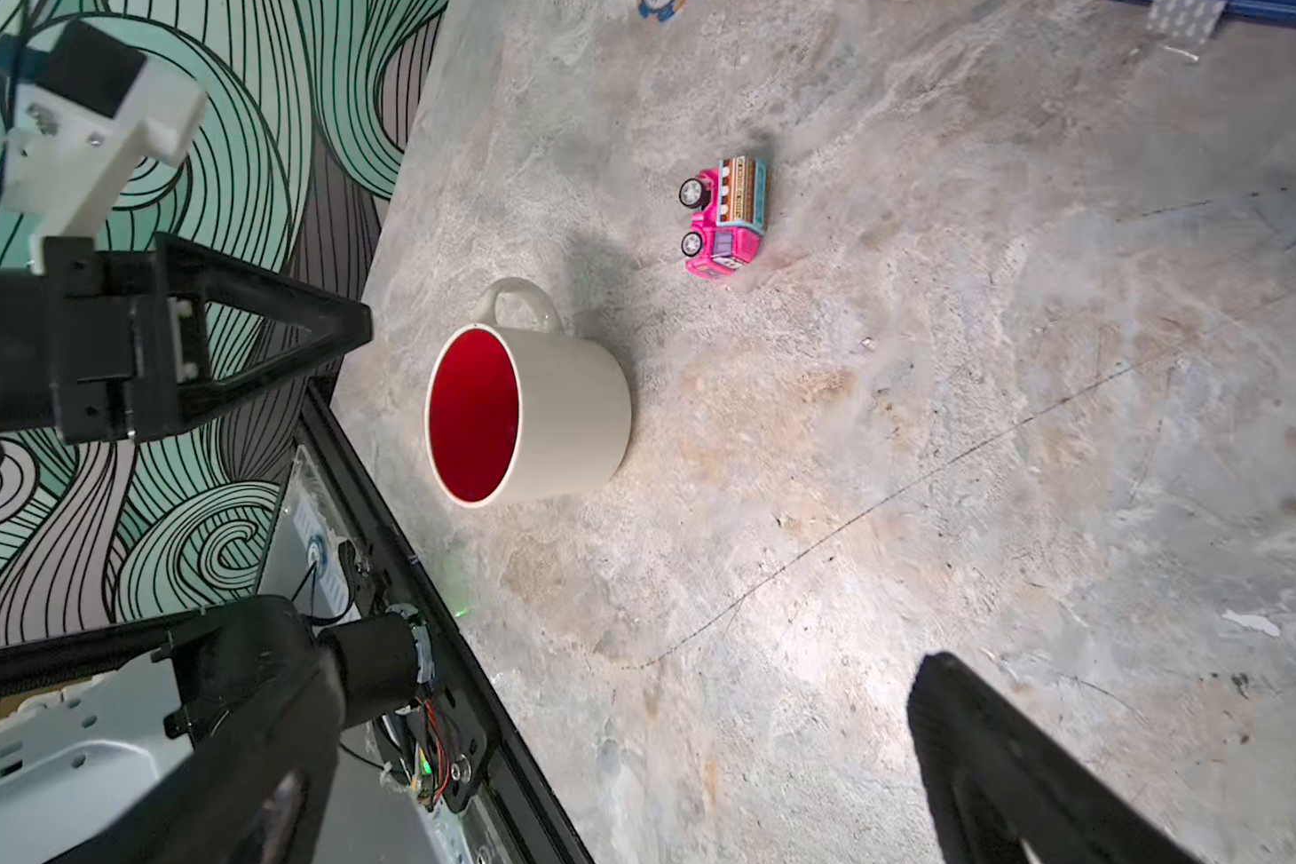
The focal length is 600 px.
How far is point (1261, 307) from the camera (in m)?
0.17
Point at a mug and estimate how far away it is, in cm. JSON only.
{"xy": [528, 404], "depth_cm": 28.0}
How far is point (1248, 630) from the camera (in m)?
0.17
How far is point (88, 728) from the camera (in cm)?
30.9
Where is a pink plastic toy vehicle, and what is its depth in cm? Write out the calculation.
Pixel: (723, 193)
Edge pixels: (692, 217), (764, 217)
Apparent size = 764 − 692 = 72 px
Actual size ≈ 3.3 cm
Distance = focal length × actual size / apparent size = 600 × 3.3 / 72 = 27.5 cm
